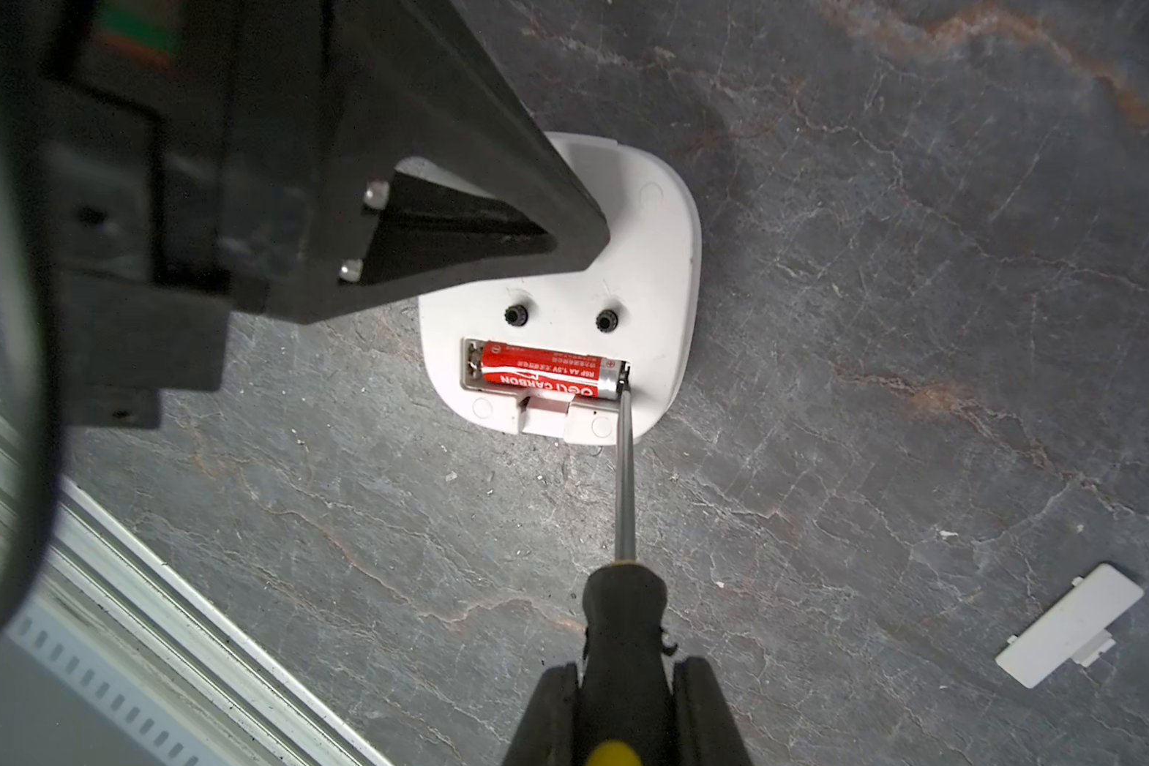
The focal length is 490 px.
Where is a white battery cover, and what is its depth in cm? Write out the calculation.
Pixel: (1070, 628)
Endpoints: (1051, 606), (1098, 657)
Apparent span = sqrt((1098 - 1051)^2 + (657 - 606)^2) = 69 px
Physical span: about 2.7 cm
Depth = focal length * physical span / apparent span = 490 * 2.7 / 69 = 19.2 cm
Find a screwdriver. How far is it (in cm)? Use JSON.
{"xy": [624, 486], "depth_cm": 13.6}
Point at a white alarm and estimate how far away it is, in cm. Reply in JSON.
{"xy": [647, 249], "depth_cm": 15.2}
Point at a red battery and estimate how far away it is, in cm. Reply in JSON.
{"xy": [548, 371], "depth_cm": 17.0}
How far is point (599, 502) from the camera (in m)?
0.22
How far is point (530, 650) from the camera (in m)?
0.25
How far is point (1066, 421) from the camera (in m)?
0.18
